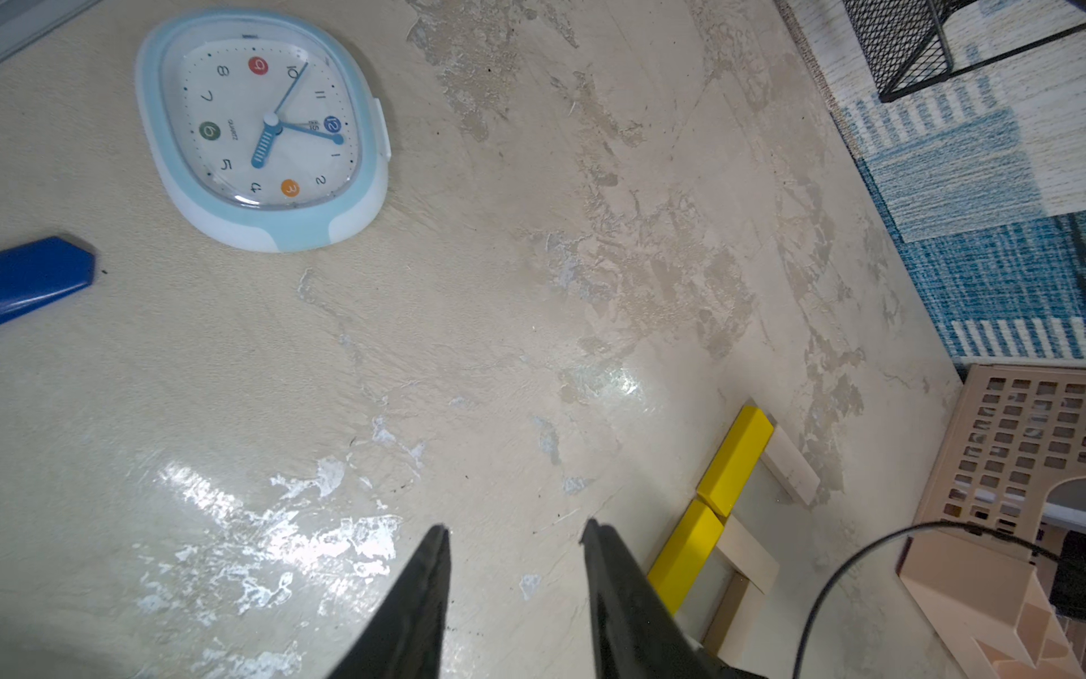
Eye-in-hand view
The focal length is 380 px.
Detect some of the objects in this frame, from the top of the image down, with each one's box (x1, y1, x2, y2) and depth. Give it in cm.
- light blue alarm clock: [135, 10, 391, 252], 18.0 cm
- yellow block: [697, 406, 773, 517], 32.7 cm
- beige wooden block: [760, 426, 820, 506], 36.0 cm
- yellow block: [648, 499, 723, 615], 30.7 cm
- beige wooden block: [716, 515, 779, 594], 33.9 cm
- beige wooden block: [703, 573, 765, 665], 33.1 cm

